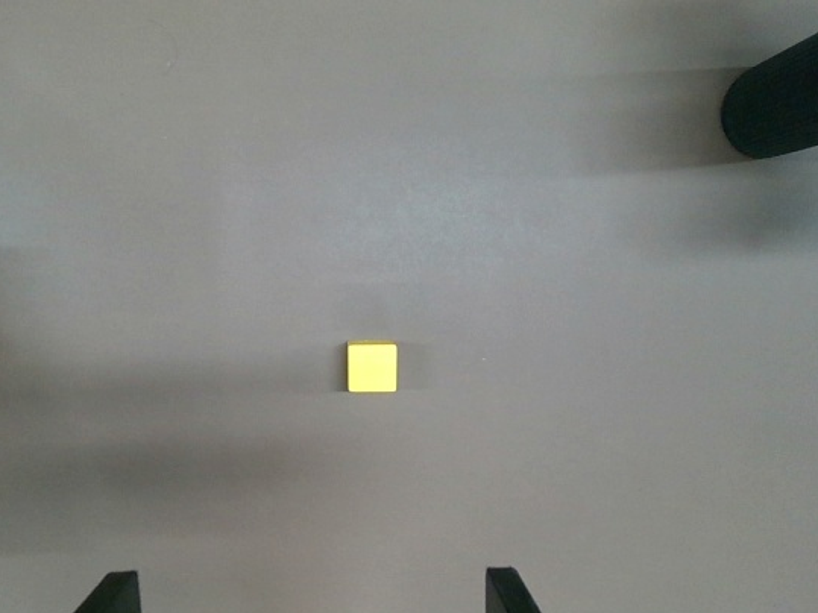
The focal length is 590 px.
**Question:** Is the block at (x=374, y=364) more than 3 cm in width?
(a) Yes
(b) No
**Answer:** (a) Yes

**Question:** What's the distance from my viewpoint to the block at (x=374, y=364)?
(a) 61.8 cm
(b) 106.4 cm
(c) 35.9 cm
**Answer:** (a) 61.8 cm

